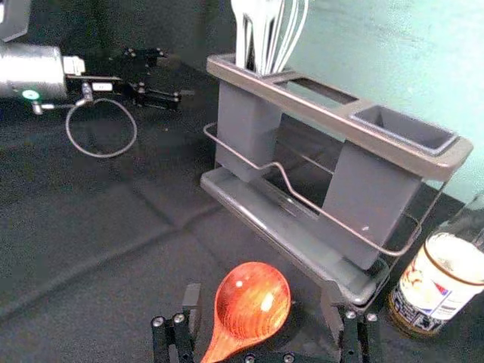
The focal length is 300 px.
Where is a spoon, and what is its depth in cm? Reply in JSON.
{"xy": [252, 298], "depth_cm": 25.6}
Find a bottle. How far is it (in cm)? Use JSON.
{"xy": [444, 276], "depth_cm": 21.2}
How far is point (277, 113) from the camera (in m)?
0.307
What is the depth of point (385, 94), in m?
0.726
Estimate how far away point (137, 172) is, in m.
0.397
